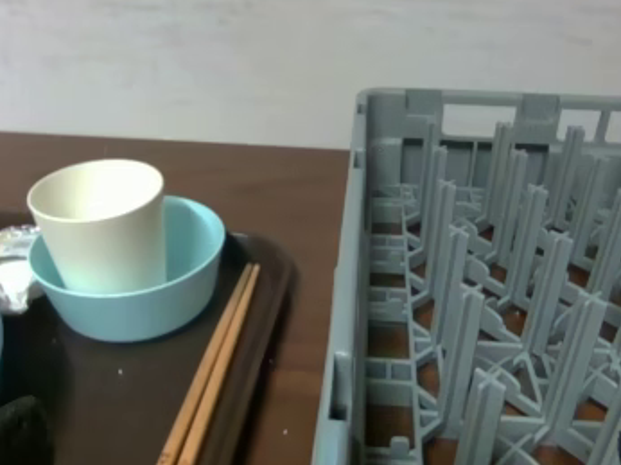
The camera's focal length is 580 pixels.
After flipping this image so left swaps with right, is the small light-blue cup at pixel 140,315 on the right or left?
right
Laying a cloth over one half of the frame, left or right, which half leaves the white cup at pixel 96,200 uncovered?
right
